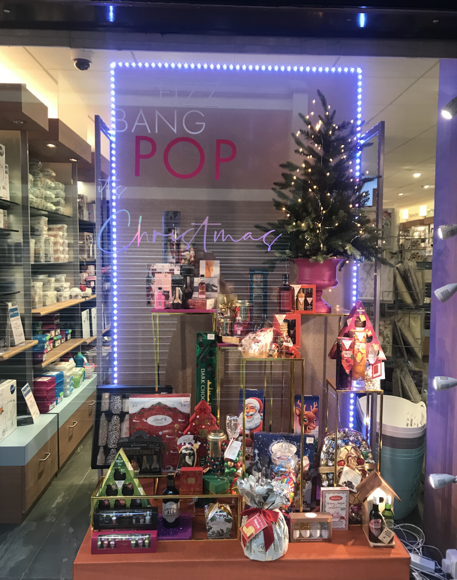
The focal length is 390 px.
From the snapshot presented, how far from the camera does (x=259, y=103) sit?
2.18 meters

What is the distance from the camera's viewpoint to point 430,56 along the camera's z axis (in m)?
1.82

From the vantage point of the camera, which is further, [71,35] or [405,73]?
[405,73]

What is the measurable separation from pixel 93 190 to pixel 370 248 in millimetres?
1613

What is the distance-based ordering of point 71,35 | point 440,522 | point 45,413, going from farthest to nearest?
point 45,413
point 440,522
point 71,35

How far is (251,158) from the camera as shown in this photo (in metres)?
2.21

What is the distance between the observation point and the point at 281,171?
220 cm

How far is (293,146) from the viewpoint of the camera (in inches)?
86.7

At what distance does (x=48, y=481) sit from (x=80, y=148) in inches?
82.6

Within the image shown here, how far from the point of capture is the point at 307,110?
2.18 metres

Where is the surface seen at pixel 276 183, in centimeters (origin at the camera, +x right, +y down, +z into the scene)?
(27, -60, 219)

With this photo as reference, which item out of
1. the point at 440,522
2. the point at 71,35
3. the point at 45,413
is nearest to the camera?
the point at 71,35

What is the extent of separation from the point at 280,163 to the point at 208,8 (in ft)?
2.79

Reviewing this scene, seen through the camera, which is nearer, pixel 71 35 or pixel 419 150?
pixel 71 35

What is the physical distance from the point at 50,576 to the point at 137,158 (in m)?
2.23

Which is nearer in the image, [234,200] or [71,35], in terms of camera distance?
[71,35]

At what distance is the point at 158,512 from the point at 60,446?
3.22ft

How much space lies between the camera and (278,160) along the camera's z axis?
7.25ft

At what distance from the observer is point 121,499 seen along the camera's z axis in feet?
5.81

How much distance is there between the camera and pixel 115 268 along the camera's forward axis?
85.4 inches

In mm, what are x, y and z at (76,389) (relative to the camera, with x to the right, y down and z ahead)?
(-976, 641, 2475)

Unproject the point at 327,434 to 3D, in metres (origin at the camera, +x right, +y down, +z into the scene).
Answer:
(0.58, 0.84, 2.25)

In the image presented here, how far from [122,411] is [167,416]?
0.80 feet
